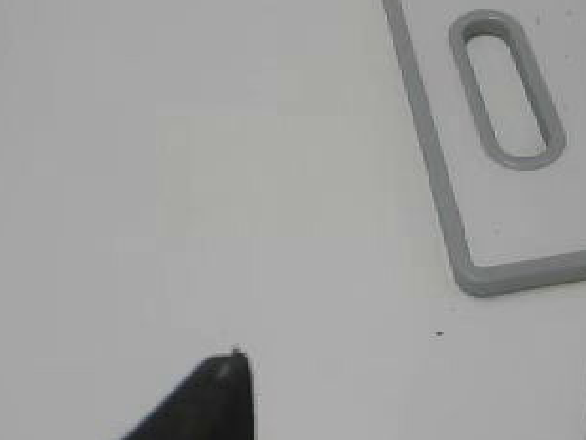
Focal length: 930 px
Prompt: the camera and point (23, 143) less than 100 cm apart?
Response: Yes.

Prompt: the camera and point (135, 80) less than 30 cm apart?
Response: No.

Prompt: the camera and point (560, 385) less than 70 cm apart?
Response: Yes.

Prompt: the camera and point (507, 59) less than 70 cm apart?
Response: Yes.

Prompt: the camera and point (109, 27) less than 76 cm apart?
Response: Yes.

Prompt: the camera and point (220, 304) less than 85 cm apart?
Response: Yes.

